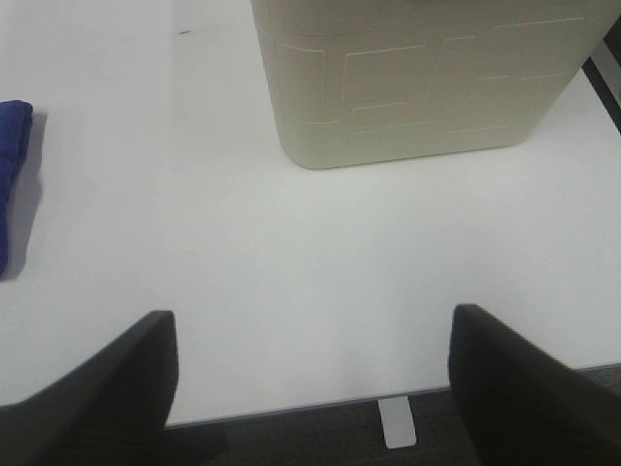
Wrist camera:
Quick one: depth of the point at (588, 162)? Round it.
41 cm

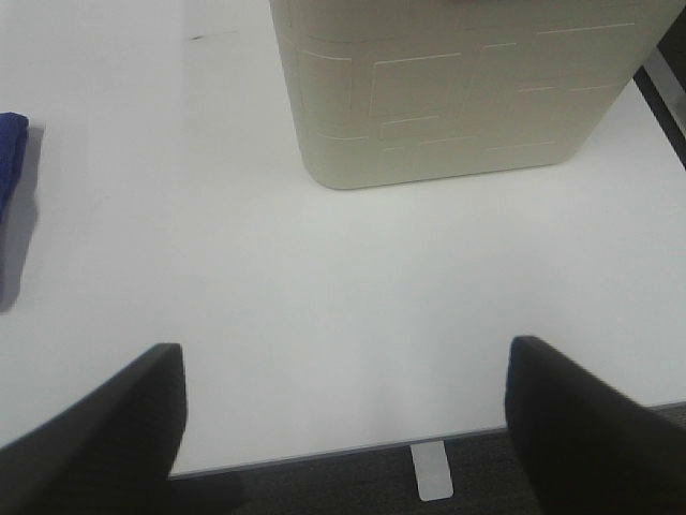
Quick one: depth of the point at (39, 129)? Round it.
42 cm

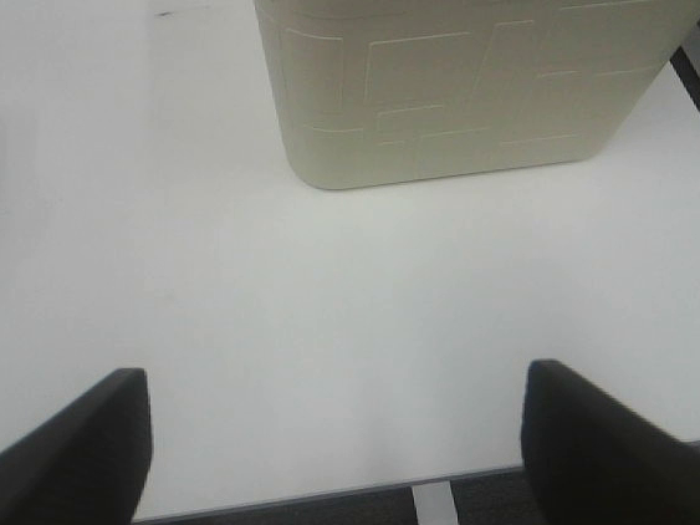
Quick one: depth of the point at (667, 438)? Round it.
9 cm

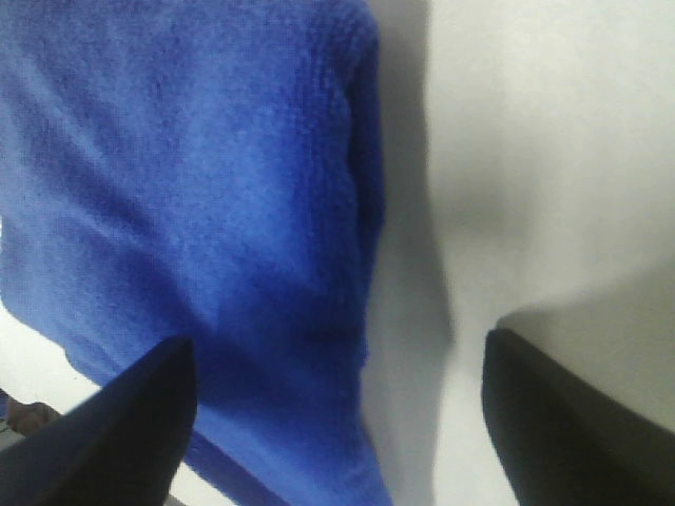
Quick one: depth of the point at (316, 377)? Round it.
11 cm

